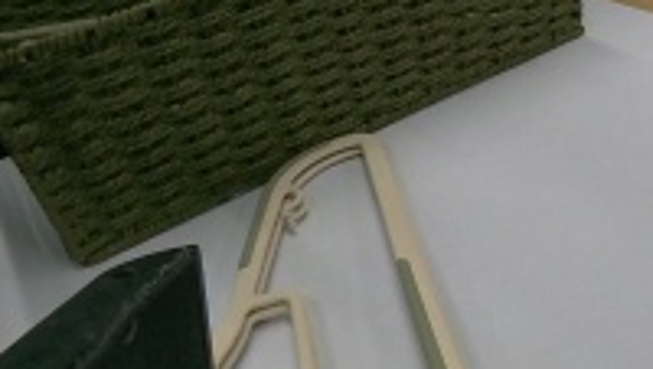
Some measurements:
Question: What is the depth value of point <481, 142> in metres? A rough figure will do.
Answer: ~0.42 m.

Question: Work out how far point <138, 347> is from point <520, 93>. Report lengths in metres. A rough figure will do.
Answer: ~0.41 m.

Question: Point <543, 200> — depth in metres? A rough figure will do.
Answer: ~0.36 m.

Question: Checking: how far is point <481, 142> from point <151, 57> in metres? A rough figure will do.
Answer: ~0.19 m.

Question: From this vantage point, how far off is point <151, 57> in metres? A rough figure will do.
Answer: ~0.38 m.

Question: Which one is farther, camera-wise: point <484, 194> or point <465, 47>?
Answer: Point <465, 47>.

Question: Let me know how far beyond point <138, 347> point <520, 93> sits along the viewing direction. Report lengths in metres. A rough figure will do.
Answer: ~0.38 m.

